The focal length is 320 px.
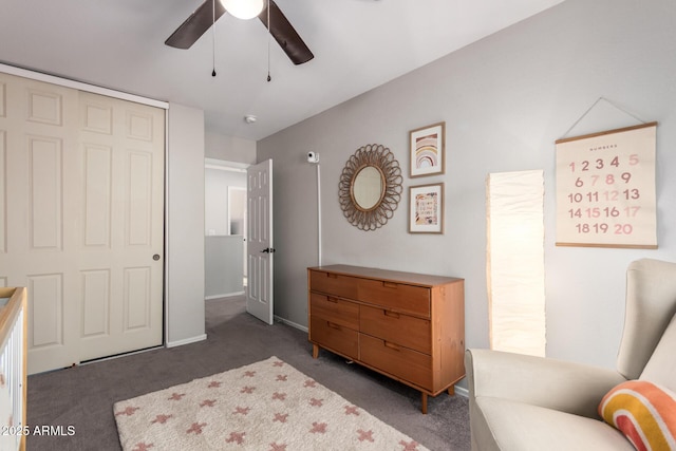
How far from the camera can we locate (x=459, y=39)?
2.17 m

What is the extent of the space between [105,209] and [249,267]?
1.90 m

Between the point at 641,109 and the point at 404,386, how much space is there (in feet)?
7.23

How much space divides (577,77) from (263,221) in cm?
330

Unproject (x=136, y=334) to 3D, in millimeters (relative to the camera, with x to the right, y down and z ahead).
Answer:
(-1951, 1055, 3057)

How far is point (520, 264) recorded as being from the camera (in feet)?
5.55

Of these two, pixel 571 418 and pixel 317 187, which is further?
pixel 317 187

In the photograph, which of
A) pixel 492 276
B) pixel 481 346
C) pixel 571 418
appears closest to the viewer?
pixel 571 418

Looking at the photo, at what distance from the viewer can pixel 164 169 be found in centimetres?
323

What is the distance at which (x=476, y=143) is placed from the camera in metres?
2.19

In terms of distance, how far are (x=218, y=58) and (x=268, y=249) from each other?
2133mm

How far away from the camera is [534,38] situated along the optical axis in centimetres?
192

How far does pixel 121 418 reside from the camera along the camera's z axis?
6.23 feet

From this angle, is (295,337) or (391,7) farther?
(295,337)

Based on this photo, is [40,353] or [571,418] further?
[40,353]

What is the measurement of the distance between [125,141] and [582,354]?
392 centimetres

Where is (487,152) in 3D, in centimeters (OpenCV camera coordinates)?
(101, -49, 214)

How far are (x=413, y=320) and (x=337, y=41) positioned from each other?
196 centimetres

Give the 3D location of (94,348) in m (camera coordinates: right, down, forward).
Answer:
(-2.19, 1.10, 2.83)

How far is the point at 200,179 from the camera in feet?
11.3

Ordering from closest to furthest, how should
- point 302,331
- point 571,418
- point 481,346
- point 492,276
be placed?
point 571,418, point 492,276, point 481,346, point 302,331

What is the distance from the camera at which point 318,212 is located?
3.52 meters

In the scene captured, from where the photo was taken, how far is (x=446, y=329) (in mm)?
2062
